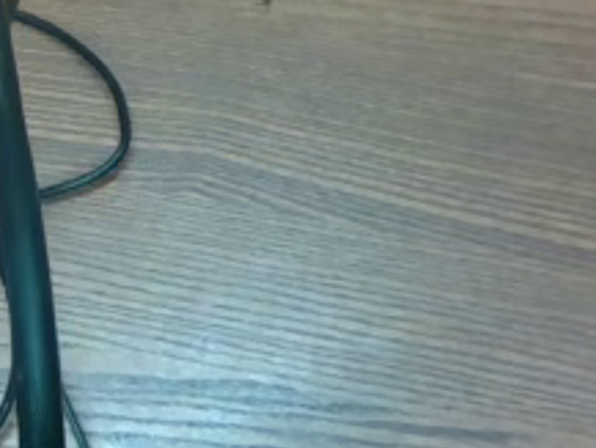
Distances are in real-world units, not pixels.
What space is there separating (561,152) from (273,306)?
0.505 ft

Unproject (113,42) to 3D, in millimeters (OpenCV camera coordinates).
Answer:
(-92, -91, 440)

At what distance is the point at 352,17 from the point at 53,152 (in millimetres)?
164

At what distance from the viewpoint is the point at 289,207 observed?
1.397ft

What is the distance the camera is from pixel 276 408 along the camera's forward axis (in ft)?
1.30

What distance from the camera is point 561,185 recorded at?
44.9 cm

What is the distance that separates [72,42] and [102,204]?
88 millimetres

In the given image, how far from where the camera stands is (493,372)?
1.365 ft

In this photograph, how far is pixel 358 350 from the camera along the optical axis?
16.13 inches

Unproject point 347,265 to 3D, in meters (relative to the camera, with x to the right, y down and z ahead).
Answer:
(0.020, 0.019, 0.421)

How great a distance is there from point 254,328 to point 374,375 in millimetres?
55

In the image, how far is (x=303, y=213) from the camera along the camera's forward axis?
1.399 feet

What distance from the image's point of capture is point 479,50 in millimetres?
466

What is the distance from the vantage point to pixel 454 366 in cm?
41.4

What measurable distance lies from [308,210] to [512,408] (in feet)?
0.39

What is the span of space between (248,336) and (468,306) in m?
0.10

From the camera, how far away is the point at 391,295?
16.55 inches

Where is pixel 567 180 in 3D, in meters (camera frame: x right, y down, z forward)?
(0.118, -0.020, 0.450)
